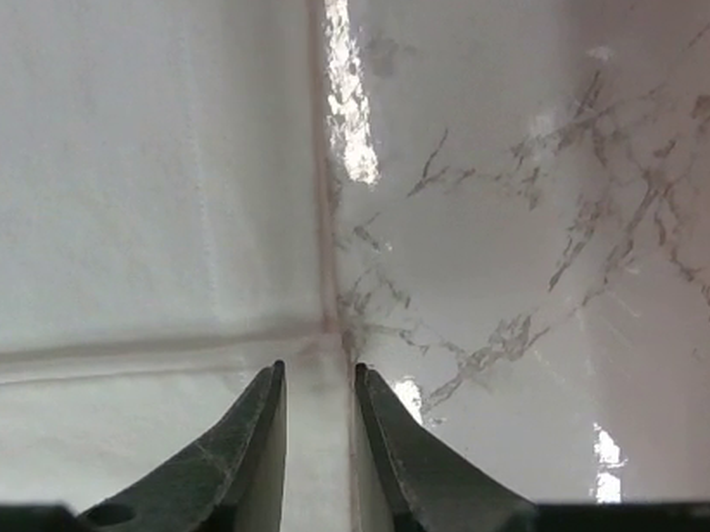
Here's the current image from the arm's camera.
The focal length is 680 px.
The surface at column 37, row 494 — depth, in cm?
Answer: 17.8
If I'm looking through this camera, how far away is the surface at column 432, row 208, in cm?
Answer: 15.9
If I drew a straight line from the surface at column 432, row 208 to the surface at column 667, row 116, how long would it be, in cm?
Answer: 5.7
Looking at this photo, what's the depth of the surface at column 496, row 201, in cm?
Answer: 16.1
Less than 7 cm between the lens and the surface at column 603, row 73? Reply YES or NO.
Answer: NO.
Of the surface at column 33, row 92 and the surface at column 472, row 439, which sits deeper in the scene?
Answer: surface at column 472, row 439
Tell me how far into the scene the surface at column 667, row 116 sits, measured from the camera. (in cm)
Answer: 15.8
